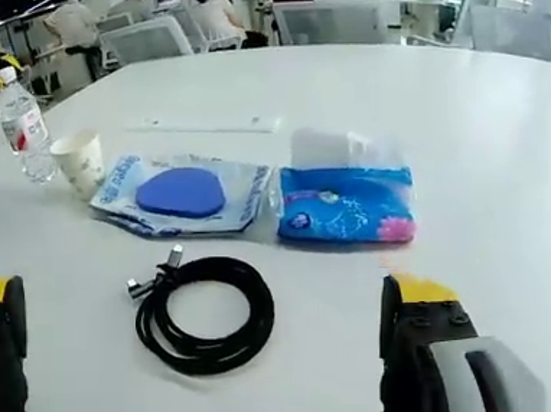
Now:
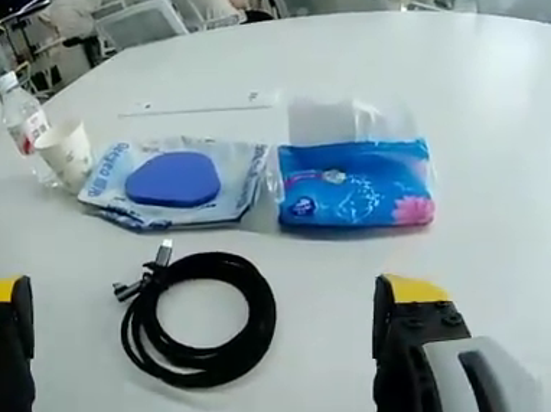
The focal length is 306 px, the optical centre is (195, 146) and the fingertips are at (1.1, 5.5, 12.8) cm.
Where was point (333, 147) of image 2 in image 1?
[329, 171]
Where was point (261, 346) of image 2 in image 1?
[261, 339]
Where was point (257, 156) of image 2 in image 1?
[259, 176]
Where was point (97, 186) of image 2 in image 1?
[109, 194]
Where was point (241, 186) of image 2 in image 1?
[245, 201]
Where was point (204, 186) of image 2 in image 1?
[210, 200]
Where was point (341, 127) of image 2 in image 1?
[336, 154]
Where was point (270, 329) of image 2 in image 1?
[269, 325]
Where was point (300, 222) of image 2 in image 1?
[297, 235]
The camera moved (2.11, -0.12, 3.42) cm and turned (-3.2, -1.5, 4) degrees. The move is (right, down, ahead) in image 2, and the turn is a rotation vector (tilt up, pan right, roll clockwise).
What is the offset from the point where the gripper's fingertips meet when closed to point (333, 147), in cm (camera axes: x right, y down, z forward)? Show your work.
Same point in image 1: (329, 171)
Lens distortion: small
With the camera's turn undone = (329, 171) rotated by (3.2, 1.5, -4) degrees = (339, 144)
Shift in x = 339 - 333 = 6 px, too small to triangulate
Depth ≈ 24.0 cm
Right of the camera ≈ 11.6 cm
Down from the camera ≈ 0.1 cm
From the fingertips = (right, down, depth) - fingertips = (11.6, 0.1, 24.0) - (1.1, 5.5, 12.8) = (10.5, -5.4, 11.2) cm
Between the fingers? no
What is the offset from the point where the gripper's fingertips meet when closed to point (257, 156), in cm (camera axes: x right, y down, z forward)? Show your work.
Same point in image 1: (259, 176)
Lens distortion: too large to triangulate
Depth ≈ 32.1 cm
Right of the camera = (x - centre x) · depth / focal length = (257 - 195) · 32.1 / 306 = 6.5 cm
Down from the camera = (y - centre y) · depth / focal length = (156 - 146) · 32.1 / 306 = 1.0 cm
From the fingertips = (right, down, depth) - fingertips = (6.5, 1.0, 32.1) - (1.1, 5.5, 12.8) = (5.4, -4.5, 19.3) cm
Between the fingers? no
